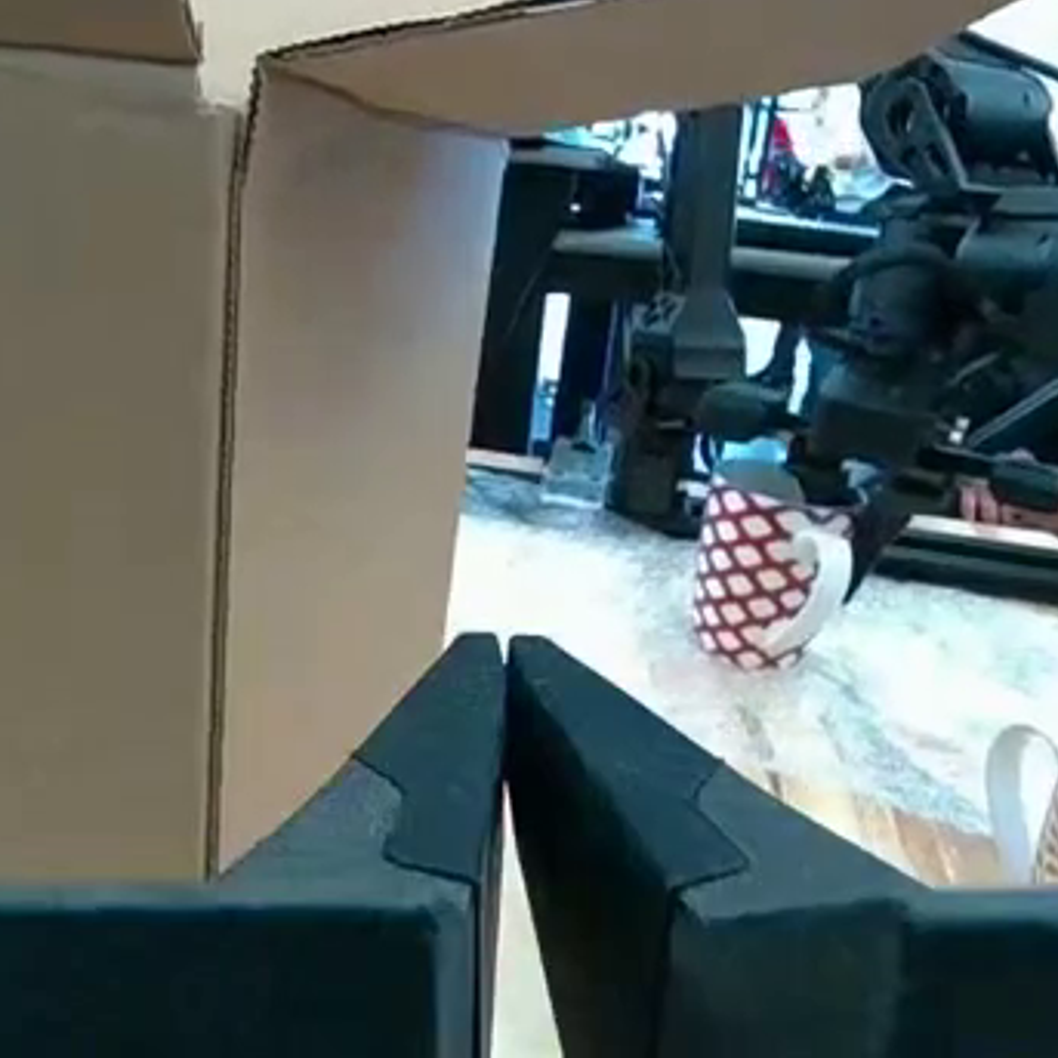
Can I get the width of the mug at pixel [775, 562] in m? A rough figure will do. -> 0.08m
